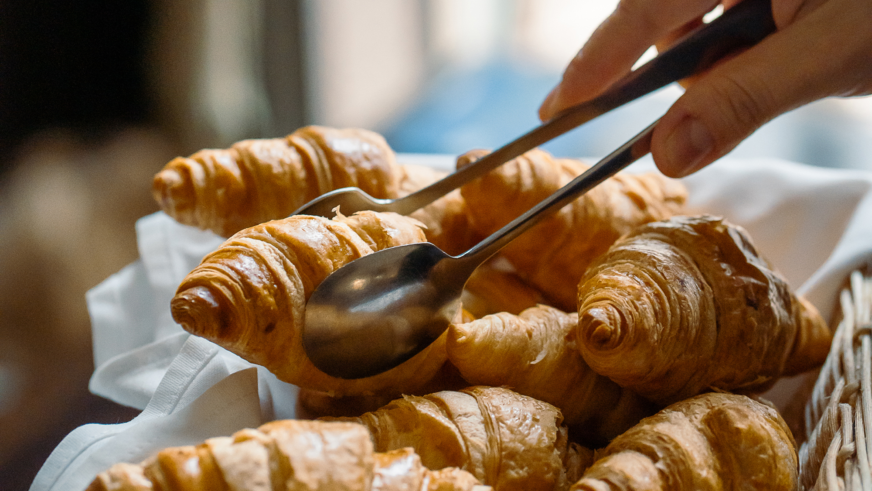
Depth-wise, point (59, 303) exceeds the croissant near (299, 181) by 7.8 cm.
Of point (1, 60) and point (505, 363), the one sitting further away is point (1, 60).
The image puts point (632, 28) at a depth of 32.1 cm.
